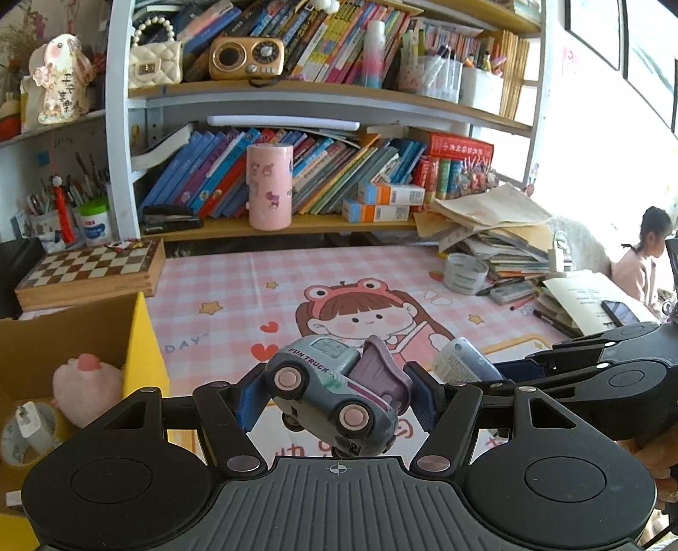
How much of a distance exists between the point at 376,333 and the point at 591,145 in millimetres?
1394

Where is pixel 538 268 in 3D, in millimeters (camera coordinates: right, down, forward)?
(416, -19, 583)

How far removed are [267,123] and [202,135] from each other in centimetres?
13.4

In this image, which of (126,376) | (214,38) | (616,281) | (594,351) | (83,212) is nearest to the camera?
(594,351)

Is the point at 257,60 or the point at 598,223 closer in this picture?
the point at 257,60

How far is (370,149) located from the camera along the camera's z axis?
670 mm

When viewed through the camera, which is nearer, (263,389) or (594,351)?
(263,389)

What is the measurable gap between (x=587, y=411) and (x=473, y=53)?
83.1 cm

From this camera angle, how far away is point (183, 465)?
0.05 meters

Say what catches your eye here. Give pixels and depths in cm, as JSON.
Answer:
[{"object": "small grey-and-purple toy truck", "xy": [331, 396], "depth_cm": 10.7}, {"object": "counter", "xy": [234, 277], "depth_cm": 52.0}, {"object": "open yellow cardboard box", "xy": [141, 337], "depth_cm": 22.3}, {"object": "pink plush toy", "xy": [84, 388], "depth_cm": 19.2}]

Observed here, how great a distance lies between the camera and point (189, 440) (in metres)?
0.25

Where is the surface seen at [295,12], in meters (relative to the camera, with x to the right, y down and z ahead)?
(-0.087, -0.526, 0.483)

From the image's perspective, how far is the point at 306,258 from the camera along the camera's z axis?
1.969ft

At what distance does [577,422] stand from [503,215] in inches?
24.22

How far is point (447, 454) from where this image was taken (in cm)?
5.9

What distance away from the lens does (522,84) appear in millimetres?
640

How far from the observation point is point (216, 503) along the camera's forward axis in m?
0.04

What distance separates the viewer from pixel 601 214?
1.11 metres
